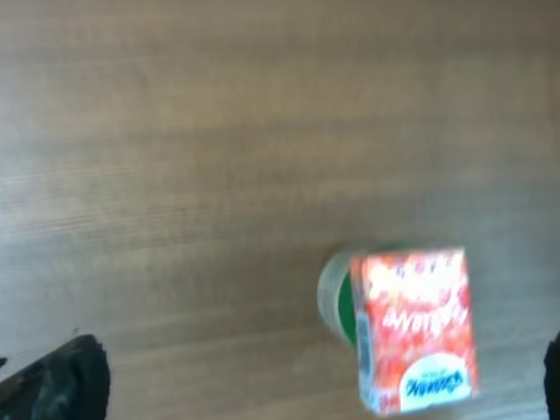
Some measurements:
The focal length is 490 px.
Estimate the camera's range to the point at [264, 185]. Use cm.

33cm

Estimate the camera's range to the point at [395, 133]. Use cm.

35cm

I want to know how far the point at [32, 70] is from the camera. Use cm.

32cm

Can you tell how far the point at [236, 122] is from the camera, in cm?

34cm

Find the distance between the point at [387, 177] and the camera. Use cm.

35cm

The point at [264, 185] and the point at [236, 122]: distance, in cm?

5cm

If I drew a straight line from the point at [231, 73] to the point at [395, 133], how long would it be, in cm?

13cm

